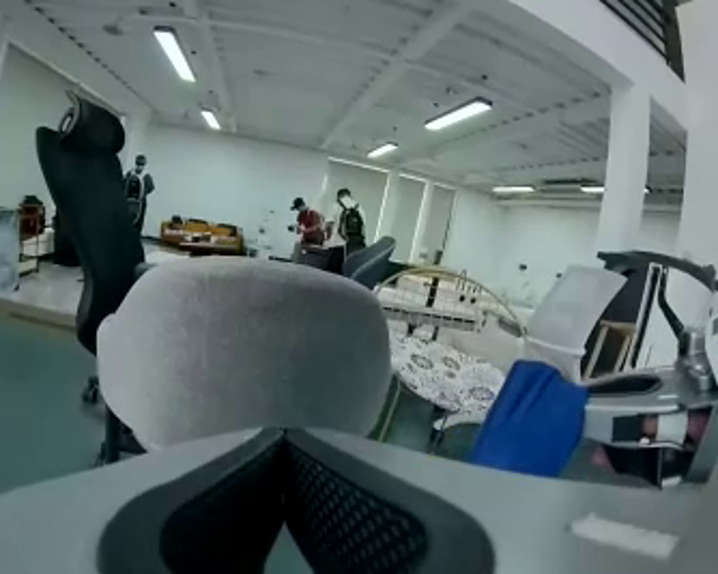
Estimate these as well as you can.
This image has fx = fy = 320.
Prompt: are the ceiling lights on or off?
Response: they're on

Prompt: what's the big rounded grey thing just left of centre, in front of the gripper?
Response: the back of an upholstered chair

Prompt: Between the chair at pixel column 250, row 353 and the surface at column 338, row 151, which is nearer the lens?
Response: the chair at pixel column 250, row 353

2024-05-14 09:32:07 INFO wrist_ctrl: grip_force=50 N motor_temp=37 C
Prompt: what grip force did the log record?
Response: 50 N

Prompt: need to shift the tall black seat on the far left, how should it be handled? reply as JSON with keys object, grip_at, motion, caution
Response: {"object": "black office chair", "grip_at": "side of the backrest", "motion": "push slowly along the floor", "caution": "it may roll or swivel"}

Prompt: Find how much deeper the surface at column 269, row 89 is than the surface at column 289, row 388 in this image. Measure in metres.
Response: 3.64m

